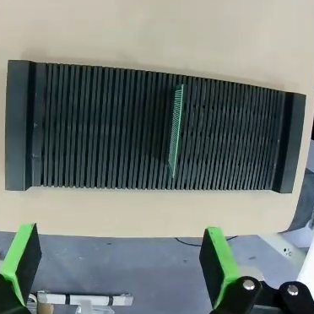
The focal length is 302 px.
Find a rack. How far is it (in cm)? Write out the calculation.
Position in the image: (99, 127)
Edges: (153, 189), (156, 72)
Apparent span = √((156 - 153)² + (189 - 72)²) = 117 px
Actual span ≈ 17.8 cm
Depth = focal length × actual span / apparent span = 302 × 17.8 / 117 = 45.9 cm
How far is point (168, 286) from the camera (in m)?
1.586
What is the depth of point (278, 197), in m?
0.531
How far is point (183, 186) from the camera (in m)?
0.470
